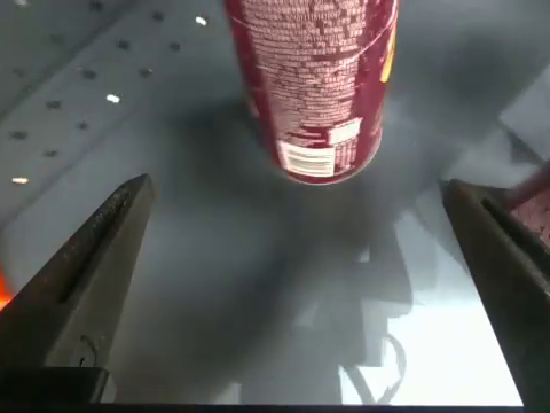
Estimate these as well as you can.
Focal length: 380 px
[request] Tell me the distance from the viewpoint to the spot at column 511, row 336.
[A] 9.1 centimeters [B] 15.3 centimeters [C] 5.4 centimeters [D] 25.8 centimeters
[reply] A
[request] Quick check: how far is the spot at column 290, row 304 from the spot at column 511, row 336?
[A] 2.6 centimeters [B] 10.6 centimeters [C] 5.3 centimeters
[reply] B
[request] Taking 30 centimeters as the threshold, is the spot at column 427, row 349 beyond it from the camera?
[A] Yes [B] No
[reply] B
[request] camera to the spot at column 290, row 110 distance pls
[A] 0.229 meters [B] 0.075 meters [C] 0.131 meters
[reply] C
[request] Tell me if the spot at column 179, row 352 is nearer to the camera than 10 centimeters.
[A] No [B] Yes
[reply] A
